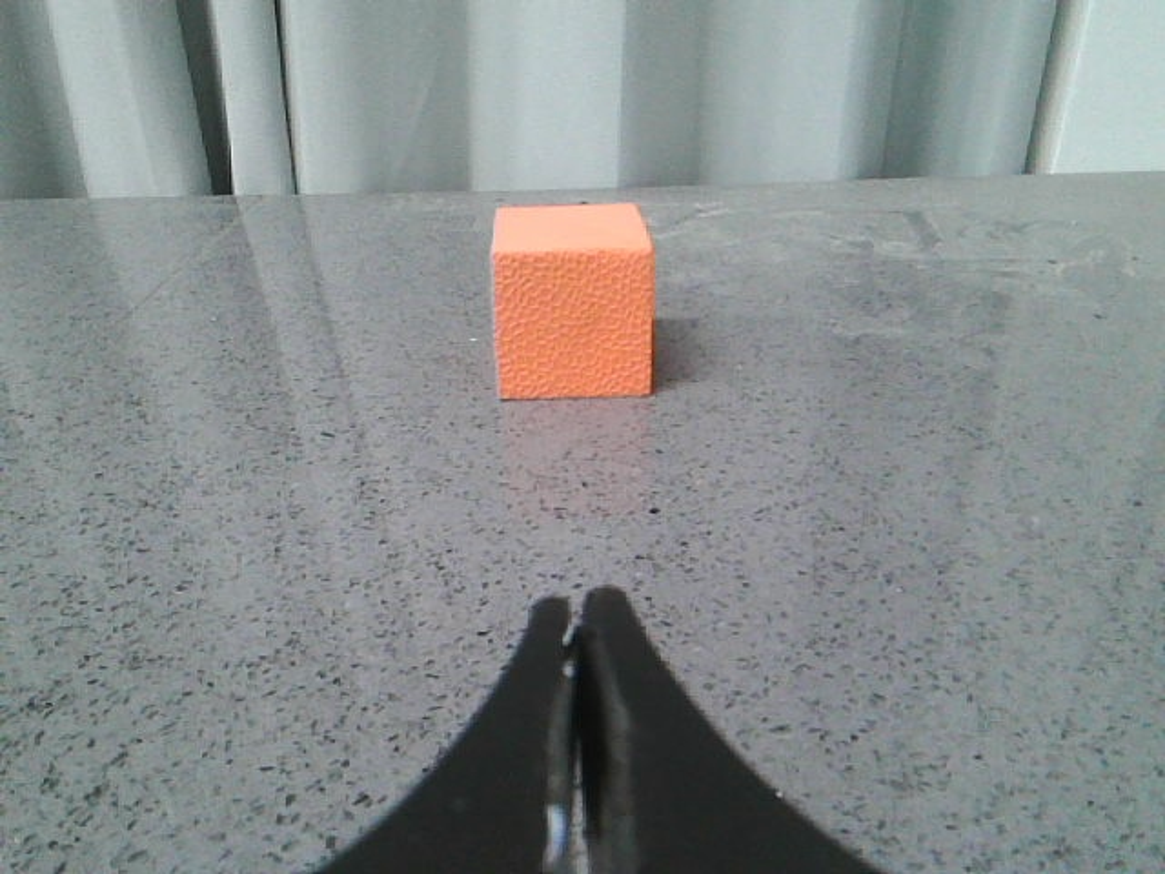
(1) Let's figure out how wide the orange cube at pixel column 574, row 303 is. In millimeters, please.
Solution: 59 mm
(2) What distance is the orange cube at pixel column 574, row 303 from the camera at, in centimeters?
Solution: 33.0 cm
